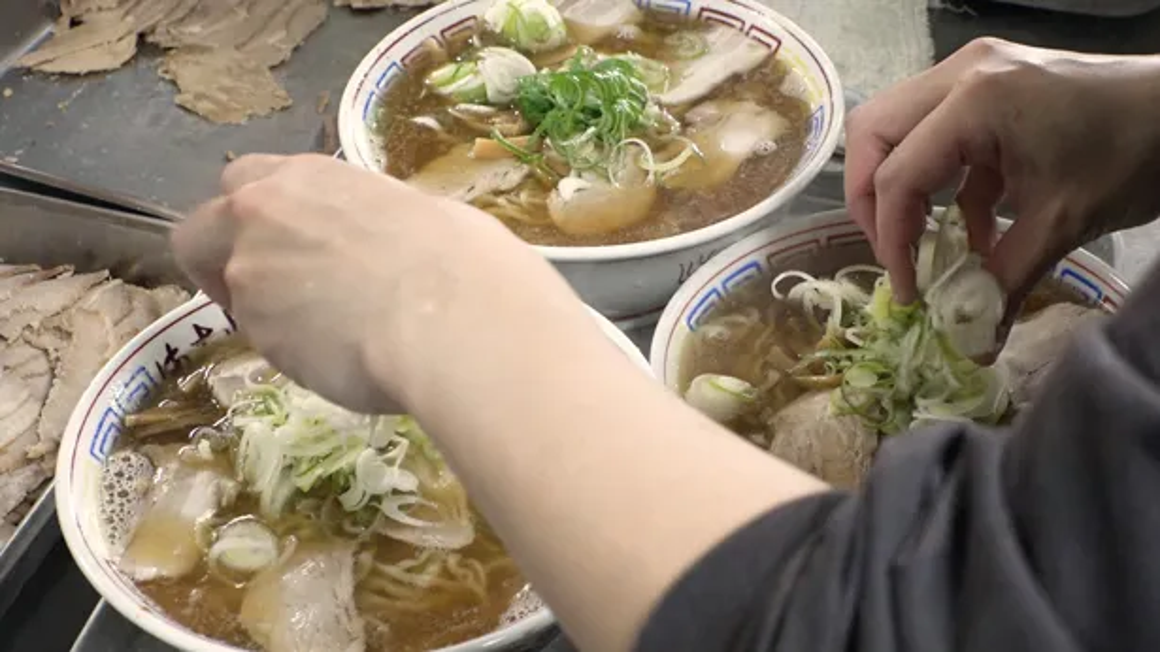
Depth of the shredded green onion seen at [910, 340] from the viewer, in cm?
70.4cm
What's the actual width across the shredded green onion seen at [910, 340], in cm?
10.5cm
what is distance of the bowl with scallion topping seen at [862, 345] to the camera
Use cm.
72.7cm
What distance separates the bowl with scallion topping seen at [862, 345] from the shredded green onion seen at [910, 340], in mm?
28mm
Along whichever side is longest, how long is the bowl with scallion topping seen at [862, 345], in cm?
20.5cm
